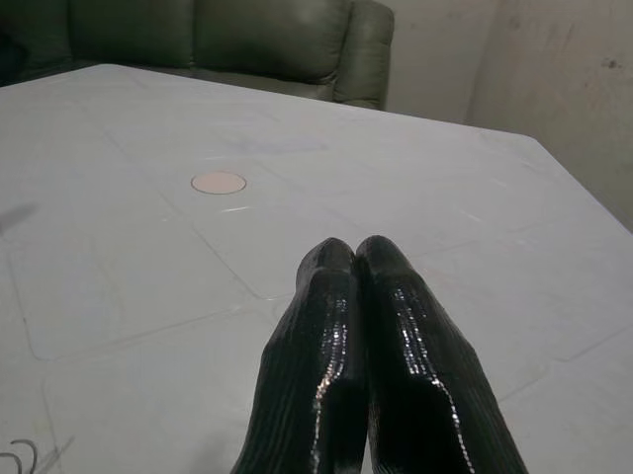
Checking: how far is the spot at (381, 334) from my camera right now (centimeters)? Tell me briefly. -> Along the camera's viewing axis, the spot at (381, 334) is 6.7 cm out.
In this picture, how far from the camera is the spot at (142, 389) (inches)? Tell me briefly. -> The camera sees the spot at (142, 389) at a depth of 7.2 in.
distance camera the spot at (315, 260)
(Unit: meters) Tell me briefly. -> The spot at (315, 260) sits 0.089 m from the camera.
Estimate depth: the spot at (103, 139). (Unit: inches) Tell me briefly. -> The spot at (103, 139) is at a depth of 16.9 in.
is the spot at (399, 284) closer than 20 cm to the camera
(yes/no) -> Yes.
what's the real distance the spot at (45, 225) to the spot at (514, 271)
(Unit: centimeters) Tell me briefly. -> The estimated distance from the spot at (514, 271) to the spot at (45, 225) is 34.6 cm.
